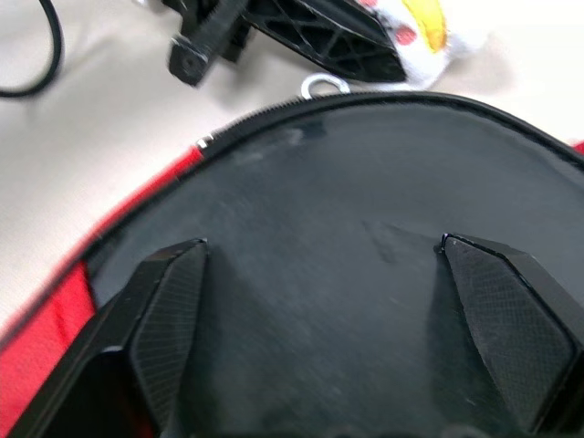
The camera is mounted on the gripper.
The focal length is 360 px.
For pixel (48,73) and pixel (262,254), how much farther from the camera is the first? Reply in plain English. Estimated 5.7 centimeters.
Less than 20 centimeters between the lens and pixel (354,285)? Yes
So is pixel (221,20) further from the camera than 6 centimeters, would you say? Yes
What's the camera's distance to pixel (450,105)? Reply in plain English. Estimated at 13.1 centimeters.
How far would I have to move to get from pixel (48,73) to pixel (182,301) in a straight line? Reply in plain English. Straight line: 14.1 centimeters.
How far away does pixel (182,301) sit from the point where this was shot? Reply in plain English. I'd estimate 8.2 centimeters.
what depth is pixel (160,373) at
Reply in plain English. Depth: 6.8 centimeters.
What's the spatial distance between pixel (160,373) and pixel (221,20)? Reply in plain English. The distance is about 11.3 centimeters.
